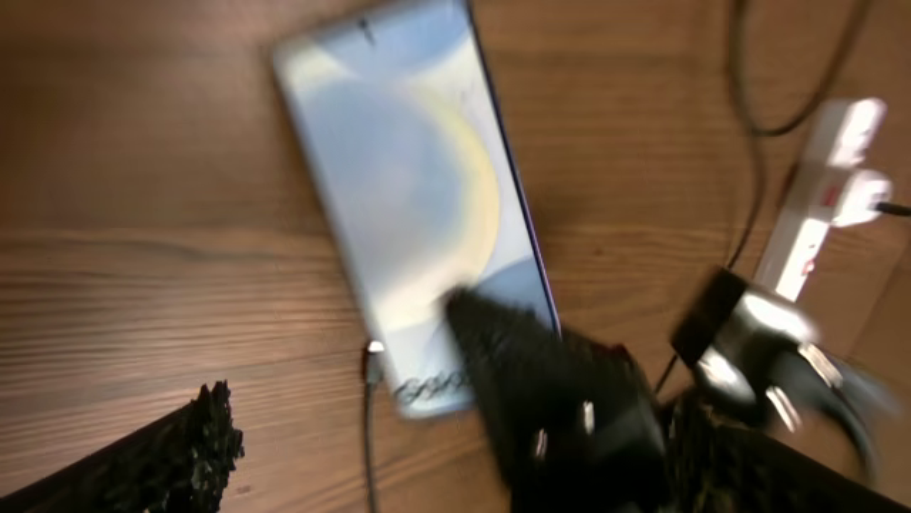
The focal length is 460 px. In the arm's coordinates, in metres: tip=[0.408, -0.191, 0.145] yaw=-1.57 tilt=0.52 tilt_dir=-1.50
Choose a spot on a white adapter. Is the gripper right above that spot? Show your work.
White adapter: pixel (836, 193)
Where the gripper would land: (292, 213)
Offset right in the image ≈ 0.434 m
Offset up in the image ≈ -0.038 m, after correcting for the viewing angle (in raw pixels, the point is above the landing spot)
Image right, in the arm's axes = (cos(yaw), sin(yaw)) = (cos(-1.57), sin(-1.57)) = (0.001, -1.000)
Image up, in the arm's axes = (-sin(yaw), cos(yaw)) = (1.000, 0.001)
Move = offset right · image right + offset up · image up = 0.434 · (0.001, -1.000) + (-0.038) · (1.000, 0.001) = (-0.038, -0.434) m
Goal = tip + move = (0.408, -0.191) + (-0.038, -0.434) = (0.370, -0.625) m
Distance to move = √((-0.038)² + (-0.434)²) = 0.436 m
Lined up (within 0.02 m)? 0.436 ≥ 0.02, so no
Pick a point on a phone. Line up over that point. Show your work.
Phone: pixel (385, 80)
Where the gripper would land: (292, 213)
Offset right in the image ≈ 0.031 m
Offset up in the image ≈ 0.059 m
Image right, in the arm's axes = (cos(yaw), sin(yaw)) = (cos(-1.57), sin(-1.57)) = (0.001, -1.000)
Image up, in the arm's axes = (-sin(yaw), cos(yaw)) = (1.000, 0.001)
Move = offset right · image right + offset up · image up = 0.031 · (0.001, -1.000) + 0.059 · (1.000, 0.001) = (0.059, -0.031) m
Goal = tip + move = (0.408, -0.191) + (0.059, -0.031) = (0.467, -0.222) m
Distance to move = √(0.059² + (-0.031)²) = 0.067 m
Lined up to begin with (within 0.02 m)? 0.067 ≥ 0.02, so no
